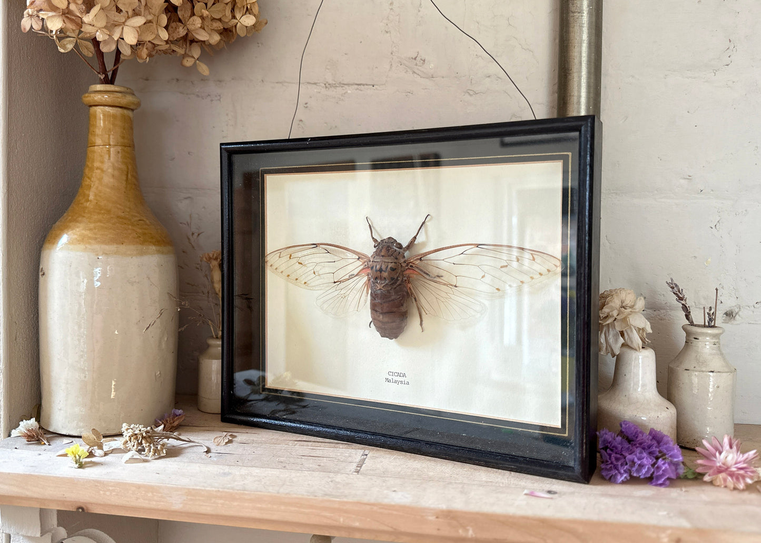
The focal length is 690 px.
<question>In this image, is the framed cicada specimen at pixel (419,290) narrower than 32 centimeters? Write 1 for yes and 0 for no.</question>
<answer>1</answer>
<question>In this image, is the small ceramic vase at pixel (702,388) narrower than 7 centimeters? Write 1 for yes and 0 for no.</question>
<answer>1</answer>
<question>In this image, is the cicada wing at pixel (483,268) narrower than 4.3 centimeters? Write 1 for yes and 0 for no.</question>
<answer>1</answer>
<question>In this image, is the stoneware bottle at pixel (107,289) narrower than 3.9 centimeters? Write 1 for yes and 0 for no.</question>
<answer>0</answer>
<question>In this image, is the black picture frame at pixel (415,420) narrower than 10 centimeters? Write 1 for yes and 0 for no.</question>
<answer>0</answer>
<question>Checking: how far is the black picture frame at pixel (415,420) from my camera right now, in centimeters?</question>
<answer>Approximately 45.9 centimeters.</answer>
